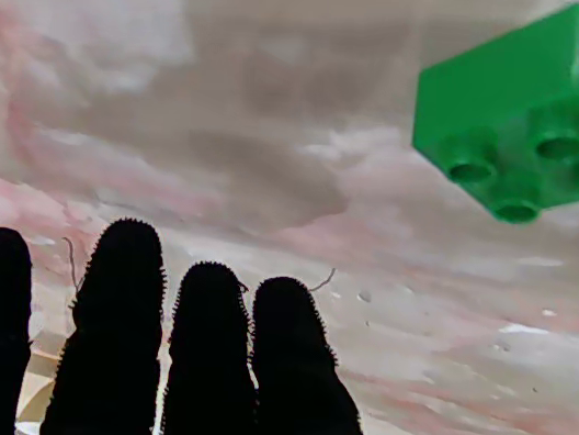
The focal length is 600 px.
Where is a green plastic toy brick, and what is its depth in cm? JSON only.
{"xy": [537, 116], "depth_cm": 10.0}
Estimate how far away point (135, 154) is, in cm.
19.2
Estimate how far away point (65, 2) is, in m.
0.139
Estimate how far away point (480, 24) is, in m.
0.112
